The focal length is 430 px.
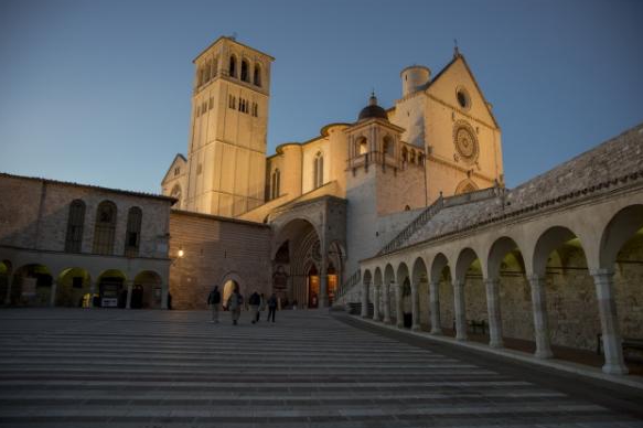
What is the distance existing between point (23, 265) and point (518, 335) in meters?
24.0

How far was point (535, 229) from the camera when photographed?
984 cm

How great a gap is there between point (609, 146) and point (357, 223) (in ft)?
67.5

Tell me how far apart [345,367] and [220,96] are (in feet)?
140

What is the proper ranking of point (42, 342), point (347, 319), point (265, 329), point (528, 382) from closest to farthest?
point (528, 382)
point (42, 342)
point (265, 329)
point (347, 319)

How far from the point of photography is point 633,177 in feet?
24.1

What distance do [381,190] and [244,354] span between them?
73.1 ft

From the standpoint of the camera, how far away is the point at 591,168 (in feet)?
34.8

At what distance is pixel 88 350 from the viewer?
824cm

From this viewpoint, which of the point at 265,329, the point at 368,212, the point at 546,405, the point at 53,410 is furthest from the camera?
the point at 368,212

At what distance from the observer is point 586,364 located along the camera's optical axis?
9007 millimetres

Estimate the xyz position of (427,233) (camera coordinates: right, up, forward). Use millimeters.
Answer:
(5339, -969, 21514)

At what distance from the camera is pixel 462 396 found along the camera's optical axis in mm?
5882

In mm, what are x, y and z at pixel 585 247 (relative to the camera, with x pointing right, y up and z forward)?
(5243, -667, 8467)

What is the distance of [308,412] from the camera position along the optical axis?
482 centimetres

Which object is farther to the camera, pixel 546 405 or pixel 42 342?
pixel 42 342

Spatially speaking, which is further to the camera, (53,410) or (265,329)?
(265,329)

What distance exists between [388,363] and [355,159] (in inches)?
935

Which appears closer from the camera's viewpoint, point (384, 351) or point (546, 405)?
point (546, 405)

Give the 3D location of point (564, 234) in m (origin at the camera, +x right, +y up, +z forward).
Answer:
(5.58, -0.47, 9.79)

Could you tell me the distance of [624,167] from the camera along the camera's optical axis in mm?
9198

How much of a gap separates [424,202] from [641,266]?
21700 mm

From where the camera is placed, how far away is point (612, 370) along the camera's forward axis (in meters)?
7.75
